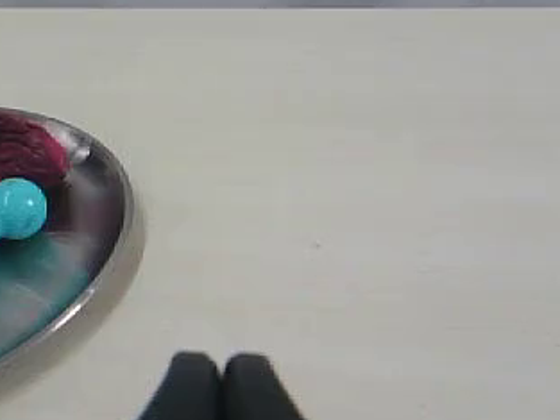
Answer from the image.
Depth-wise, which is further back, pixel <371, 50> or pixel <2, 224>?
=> pixel <371, 50>
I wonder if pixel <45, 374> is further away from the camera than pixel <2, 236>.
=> no
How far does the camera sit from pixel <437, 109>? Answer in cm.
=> 54.6 centimetres
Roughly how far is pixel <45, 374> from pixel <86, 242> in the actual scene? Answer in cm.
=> 8.3 centimetres
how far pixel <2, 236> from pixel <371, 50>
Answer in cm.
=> 29.9 centimetres
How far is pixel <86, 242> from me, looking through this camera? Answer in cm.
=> 42.9 centimetres
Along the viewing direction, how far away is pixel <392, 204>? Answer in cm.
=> 46.4 centimetres
